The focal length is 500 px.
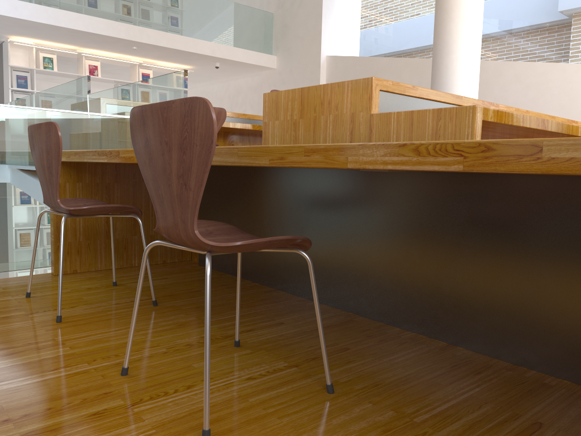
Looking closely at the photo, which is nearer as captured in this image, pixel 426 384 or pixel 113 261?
pixel 426 384

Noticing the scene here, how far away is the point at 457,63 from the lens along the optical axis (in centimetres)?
449

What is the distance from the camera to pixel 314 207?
210 cm

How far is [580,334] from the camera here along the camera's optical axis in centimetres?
134

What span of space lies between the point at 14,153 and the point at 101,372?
145 cm

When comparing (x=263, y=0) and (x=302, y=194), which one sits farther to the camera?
(x=263, y=0)

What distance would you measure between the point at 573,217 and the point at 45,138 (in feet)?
5.59

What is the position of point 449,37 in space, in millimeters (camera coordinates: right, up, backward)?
(1419, 1612, -4502)

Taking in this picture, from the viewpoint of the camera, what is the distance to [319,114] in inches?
93.9

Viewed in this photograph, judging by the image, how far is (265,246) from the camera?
1.12 m

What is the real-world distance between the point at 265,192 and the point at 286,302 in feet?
1.77

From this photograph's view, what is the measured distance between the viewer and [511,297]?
1479 mm

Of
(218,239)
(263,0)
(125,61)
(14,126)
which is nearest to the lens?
(218,239)

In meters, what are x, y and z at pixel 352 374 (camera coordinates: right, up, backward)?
(0.17, -0.43, -1.37)

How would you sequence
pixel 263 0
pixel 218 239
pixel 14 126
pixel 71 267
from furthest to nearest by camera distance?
pixel 263 0 > pixel 71 267 > pixel 14 126 > pixel 218 239

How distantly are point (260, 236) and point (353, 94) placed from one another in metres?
0.78

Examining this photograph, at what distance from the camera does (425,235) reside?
169cm

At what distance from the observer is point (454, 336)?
1627mm

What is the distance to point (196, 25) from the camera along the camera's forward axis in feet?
26.4

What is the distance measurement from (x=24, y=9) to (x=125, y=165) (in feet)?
16.6

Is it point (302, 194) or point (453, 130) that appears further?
point (302, 194)

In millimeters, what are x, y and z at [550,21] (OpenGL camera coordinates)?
(3020, 2282, -5842)

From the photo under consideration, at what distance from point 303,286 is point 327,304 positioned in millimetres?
156
